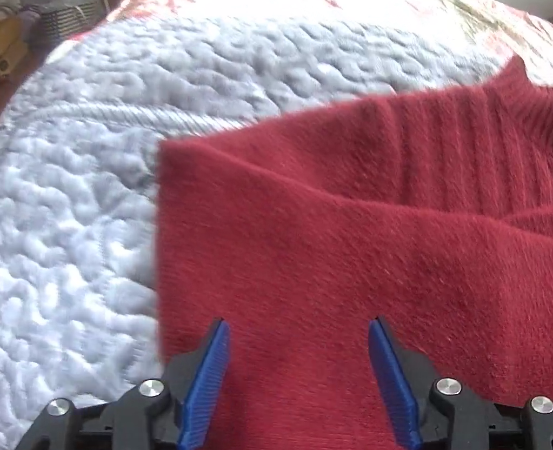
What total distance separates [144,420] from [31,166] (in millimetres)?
212

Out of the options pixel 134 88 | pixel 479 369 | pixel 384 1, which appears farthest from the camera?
pixel 384 1

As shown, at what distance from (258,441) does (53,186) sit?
19.9 centimetres

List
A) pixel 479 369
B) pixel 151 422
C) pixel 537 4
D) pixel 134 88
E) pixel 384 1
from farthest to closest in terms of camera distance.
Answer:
pixel 537 4 → pixel 384 1 → pixel 134 88 → pixel 479 369 → pixel 151 422

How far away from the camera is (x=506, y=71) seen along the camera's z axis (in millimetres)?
198

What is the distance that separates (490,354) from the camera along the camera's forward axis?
0.129 m

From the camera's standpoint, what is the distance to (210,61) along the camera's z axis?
22.2 cm

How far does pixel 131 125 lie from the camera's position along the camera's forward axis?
0.205 metres

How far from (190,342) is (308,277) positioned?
2.42 inches

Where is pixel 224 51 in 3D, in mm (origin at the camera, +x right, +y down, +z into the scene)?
(-41, -131, 226)

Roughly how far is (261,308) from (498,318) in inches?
4.68

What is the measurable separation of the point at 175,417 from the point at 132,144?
0.182 meters

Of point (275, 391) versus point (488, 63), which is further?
point (488, 63)

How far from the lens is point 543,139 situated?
0.606 feet

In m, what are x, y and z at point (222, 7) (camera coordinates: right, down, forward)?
(-0.130, -0.500, 0.639)

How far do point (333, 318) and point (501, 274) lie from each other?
0.309 feet

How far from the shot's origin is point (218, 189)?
0.167 metres

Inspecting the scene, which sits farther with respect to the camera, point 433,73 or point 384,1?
point 384,1

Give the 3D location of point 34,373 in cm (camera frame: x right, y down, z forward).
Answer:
(-13.9, 8.1, 13.6)

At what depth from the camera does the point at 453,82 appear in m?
0.217

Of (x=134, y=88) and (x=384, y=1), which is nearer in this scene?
(x=134, y=88)

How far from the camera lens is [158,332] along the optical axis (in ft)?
0.458

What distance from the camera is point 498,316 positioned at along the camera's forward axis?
13.6 centimetres
